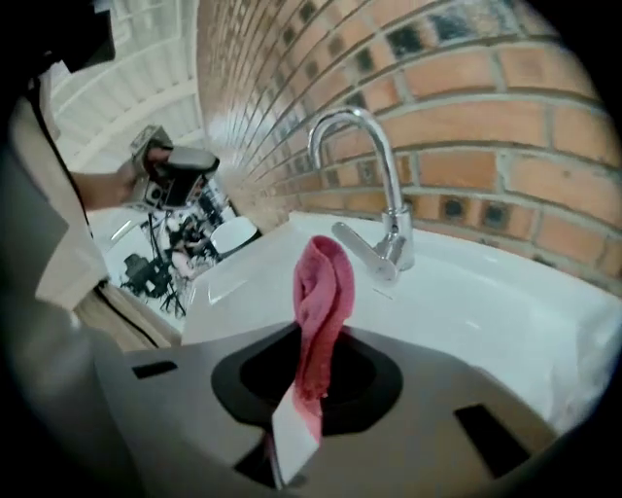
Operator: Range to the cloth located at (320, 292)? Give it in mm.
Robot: It's roughly 94 millimetres from the lens.
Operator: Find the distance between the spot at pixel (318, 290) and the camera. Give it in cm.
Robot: Approximately 9.6 centimetres.
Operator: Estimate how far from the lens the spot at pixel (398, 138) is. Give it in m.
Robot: Roughly 0.176 metres from the viewpoint.
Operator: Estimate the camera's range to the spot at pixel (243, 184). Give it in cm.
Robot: I'd estimate 125.2 centimetres.
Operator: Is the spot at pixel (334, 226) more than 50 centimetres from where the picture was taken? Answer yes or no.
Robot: No.
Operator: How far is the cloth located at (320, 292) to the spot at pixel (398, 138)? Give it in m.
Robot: Looks like 0.252 metres.
